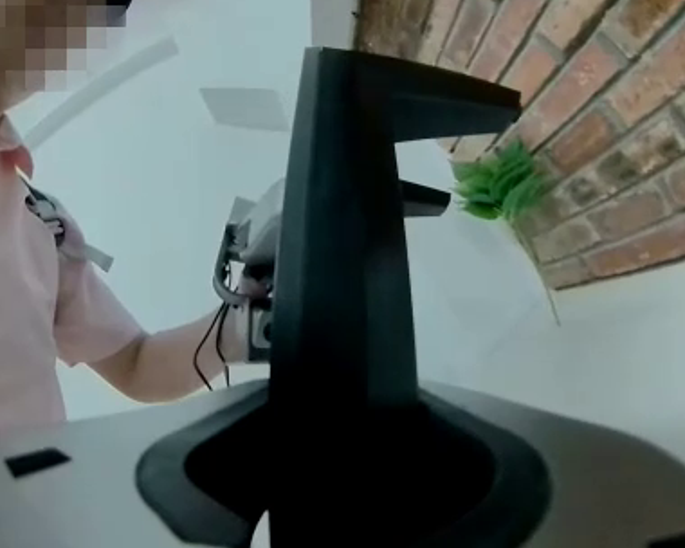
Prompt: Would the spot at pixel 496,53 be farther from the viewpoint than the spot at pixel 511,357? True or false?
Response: false

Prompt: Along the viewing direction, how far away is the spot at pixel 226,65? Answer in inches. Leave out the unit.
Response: 22.9

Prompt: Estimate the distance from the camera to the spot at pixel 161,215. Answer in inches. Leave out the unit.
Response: 24.6

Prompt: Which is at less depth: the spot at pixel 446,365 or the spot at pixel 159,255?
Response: spot at pixel 446,365

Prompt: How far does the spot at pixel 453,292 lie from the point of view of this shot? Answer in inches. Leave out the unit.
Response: 19.8

